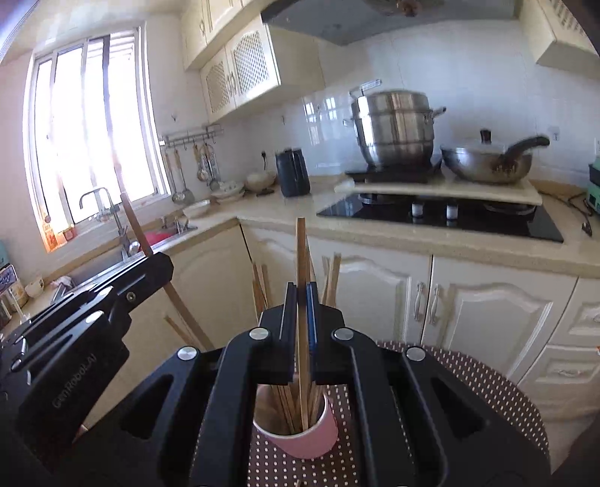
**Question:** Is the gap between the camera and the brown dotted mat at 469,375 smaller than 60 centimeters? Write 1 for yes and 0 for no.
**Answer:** 1

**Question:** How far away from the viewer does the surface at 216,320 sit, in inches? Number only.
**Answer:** 39.0

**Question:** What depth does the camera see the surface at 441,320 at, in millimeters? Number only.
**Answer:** 514

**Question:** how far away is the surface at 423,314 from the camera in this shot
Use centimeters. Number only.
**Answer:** 55.1

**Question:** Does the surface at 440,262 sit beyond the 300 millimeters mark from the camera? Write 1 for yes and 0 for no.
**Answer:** 1

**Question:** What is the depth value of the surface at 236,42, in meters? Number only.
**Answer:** 0.926

